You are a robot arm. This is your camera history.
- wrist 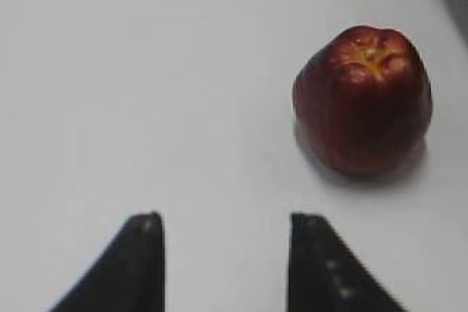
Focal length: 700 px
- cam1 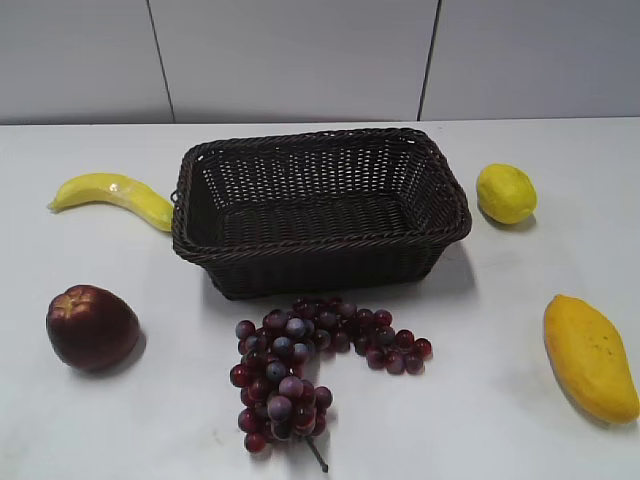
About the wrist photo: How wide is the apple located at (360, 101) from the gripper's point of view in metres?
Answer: 0.073 meters
